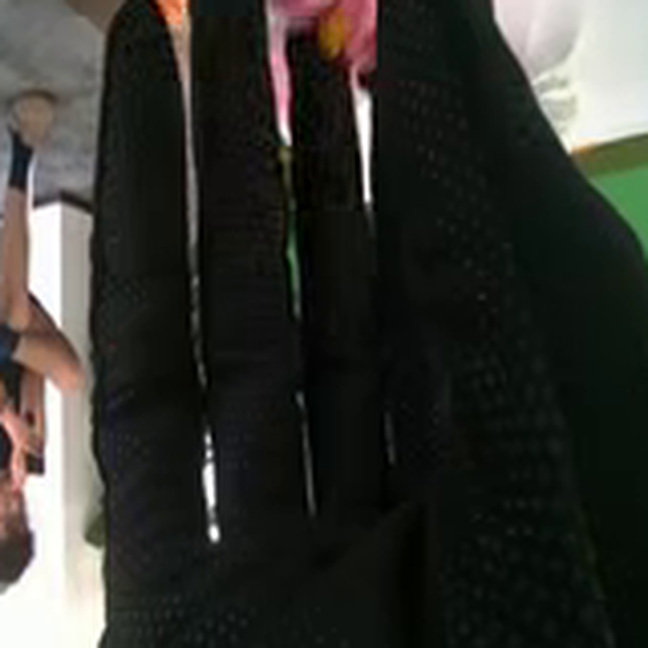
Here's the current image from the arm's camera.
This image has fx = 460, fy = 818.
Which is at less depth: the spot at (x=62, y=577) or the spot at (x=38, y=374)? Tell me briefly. Closer: the spot at (x=38, y=374)
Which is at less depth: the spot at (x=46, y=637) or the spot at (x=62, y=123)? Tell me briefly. Closer: the spot at (x=62, y=123)
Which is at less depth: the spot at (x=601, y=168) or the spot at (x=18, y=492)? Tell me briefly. Closer: the spot at (x=601, y=168)
